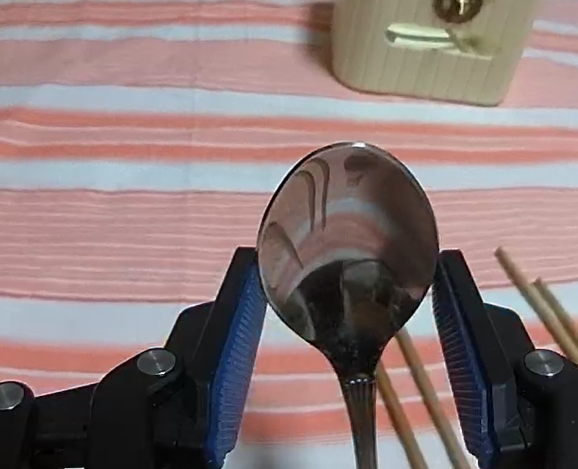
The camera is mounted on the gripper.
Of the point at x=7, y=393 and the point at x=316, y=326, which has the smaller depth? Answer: the point at x=7, y=393
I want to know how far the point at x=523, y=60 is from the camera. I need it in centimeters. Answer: 47.9 centimeters
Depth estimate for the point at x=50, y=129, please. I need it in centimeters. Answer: 34.8 centimeters
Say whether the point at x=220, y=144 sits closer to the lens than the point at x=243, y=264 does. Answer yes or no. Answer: no
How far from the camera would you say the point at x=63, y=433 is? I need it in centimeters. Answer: 7.5 centimeters
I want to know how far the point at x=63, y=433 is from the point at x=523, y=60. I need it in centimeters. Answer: 53.4 centimeters
